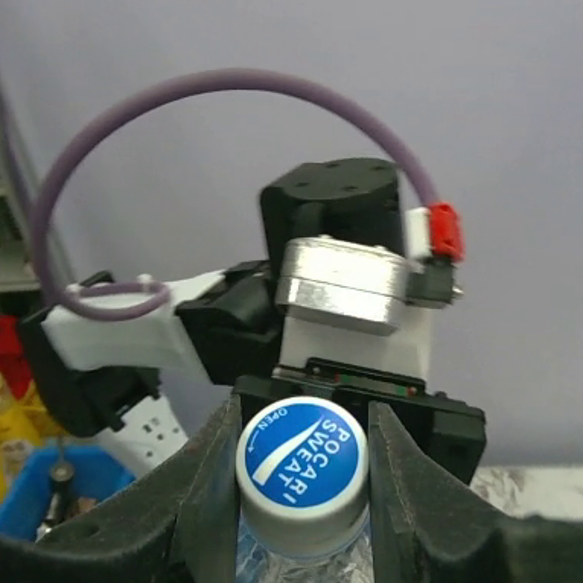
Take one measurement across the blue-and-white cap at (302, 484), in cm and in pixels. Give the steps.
Real size ≈ 3.3 cm
Edges: (302, 396), (302, 554)
Size in pixels = 554 - 396 = 158 px
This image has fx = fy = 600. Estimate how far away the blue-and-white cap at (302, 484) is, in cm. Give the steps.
Distance from the camera = focal length × real size / size in pixels = 600 × 3.3 / 158 = 12.5 cm
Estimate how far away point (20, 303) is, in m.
2.424
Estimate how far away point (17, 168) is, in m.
0.658
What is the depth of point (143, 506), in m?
0.085
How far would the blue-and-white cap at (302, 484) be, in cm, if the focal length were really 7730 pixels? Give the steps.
Distance from the camera = focal length × real size / size in pixels = 7730 × 3.3 / 158 = 161.4 cm
